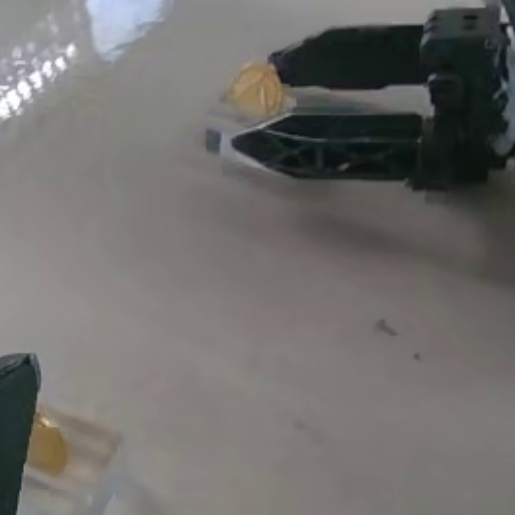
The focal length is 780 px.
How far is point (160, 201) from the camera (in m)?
0.284
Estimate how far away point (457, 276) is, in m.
0.268
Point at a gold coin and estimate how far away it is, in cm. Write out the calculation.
Pixel: (256, 90)
Edges: (229, 89), (283, 89)
Span in the image = 283 - 229 = 54 px
Physical span ~ 2.4 cm
Distance from the camera = focal length * physical span / span in the image = 780 * 2.4 / 54 = 34.7 cm
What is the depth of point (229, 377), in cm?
23.1
